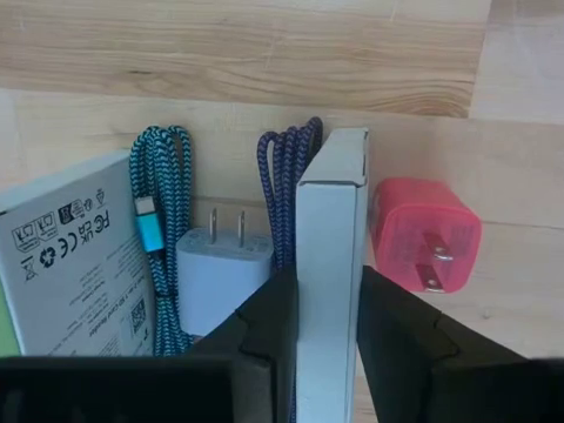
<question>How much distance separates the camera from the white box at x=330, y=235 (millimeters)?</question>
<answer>It's roughly 87 mm from the lens.</answer>
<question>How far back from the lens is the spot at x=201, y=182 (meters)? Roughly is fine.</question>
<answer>Estimated at 0.18 m.</answer>
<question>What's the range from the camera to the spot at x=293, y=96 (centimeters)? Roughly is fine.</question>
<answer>The camera is 16 cm from the spot at x=293, y=96.</answer>
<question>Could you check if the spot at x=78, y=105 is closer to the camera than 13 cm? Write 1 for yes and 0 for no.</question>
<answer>0</answer>
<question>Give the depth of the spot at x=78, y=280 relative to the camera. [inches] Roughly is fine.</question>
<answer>5 in.</answer>
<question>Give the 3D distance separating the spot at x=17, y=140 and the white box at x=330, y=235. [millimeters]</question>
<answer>Around 174 mm.</answer>
